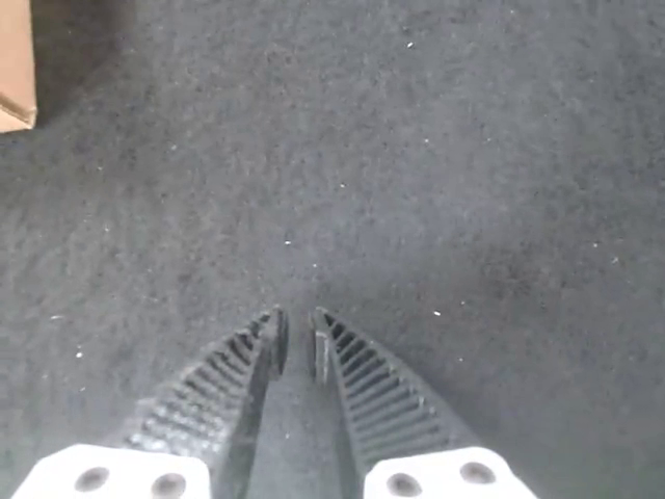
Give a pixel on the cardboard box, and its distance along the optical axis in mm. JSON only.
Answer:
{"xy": [16, 62], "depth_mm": 148}

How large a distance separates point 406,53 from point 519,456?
119 mm

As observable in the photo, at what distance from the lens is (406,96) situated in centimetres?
13.8

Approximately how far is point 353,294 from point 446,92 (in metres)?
0.065

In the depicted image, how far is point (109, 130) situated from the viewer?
15.2 cm

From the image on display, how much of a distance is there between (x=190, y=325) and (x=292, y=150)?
0.193 ft

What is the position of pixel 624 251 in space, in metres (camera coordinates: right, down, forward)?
(0.082, 0.001, 0.129)

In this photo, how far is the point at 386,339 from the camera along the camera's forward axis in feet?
0.425

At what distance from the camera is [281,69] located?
0.144m

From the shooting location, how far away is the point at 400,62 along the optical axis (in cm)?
14.3

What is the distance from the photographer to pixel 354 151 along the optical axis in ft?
0.451

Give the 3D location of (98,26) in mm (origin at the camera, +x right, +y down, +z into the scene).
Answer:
(-74, -72, 156)

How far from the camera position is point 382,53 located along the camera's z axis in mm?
145

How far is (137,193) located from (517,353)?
0.118m

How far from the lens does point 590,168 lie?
13.2cm
